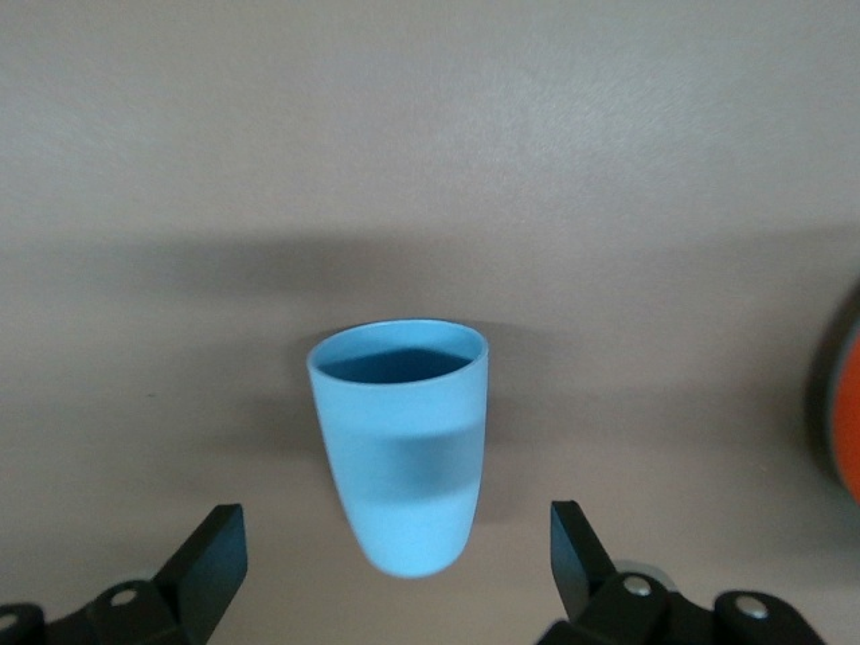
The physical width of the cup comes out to 0.07 m.
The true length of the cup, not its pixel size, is 0.12 m.
